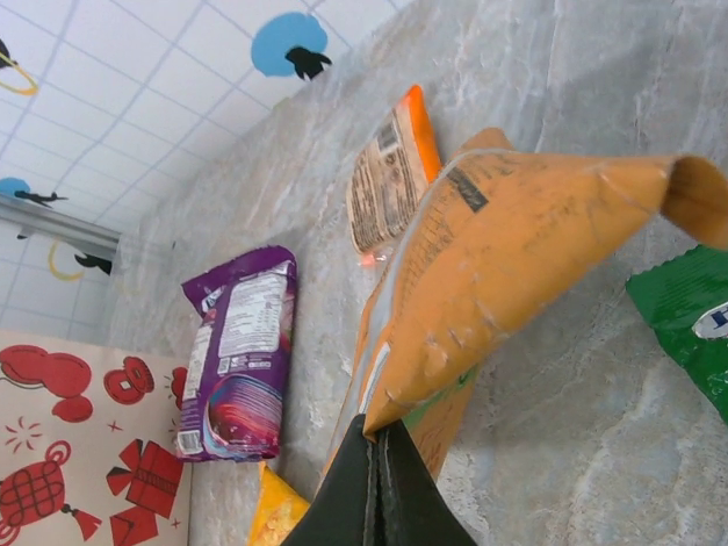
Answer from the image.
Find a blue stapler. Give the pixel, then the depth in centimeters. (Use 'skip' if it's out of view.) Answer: skip
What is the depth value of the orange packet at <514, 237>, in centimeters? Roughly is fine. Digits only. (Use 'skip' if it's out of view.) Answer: 7
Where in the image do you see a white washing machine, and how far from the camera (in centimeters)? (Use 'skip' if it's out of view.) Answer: skip
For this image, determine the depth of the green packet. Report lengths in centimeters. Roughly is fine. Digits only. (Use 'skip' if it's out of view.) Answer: 15
